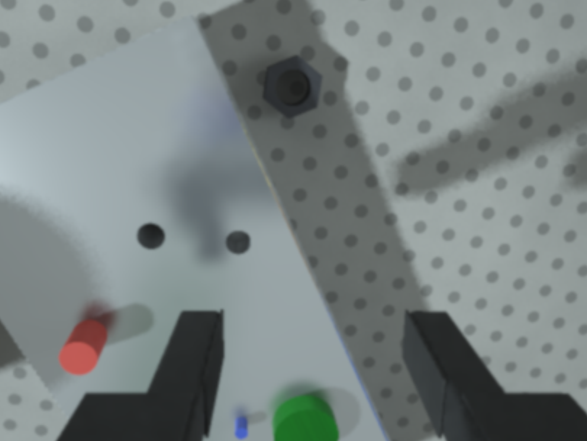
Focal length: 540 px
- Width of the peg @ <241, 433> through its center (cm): 0.5
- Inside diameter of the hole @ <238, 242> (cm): 0.9
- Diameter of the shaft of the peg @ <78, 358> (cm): 1.2
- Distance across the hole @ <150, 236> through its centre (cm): 0.9
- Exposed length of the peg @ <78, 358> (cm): 1.5
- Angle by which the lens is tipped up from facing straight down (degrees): 18
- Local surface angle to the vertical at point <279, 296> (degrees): 90
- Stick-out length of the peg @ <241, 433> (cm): 0.6
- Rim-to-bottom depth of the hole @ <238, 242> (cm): 1.2
